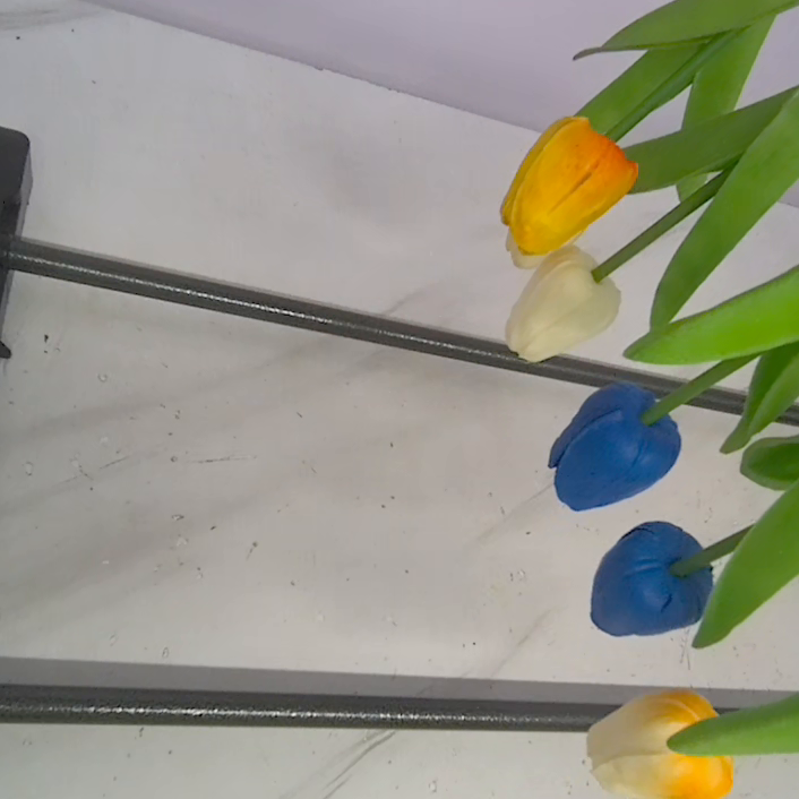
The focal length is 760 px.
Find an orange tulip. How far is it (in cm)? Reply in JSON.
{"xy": [574, 178], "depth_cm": 23.6}
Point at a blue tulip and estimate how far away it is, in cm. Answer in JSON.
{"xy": [627, 456], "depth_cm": 25.5}
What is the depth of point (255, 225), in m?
0.42
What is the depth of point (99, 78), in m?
0.42
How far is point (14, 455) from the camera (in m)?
0.33
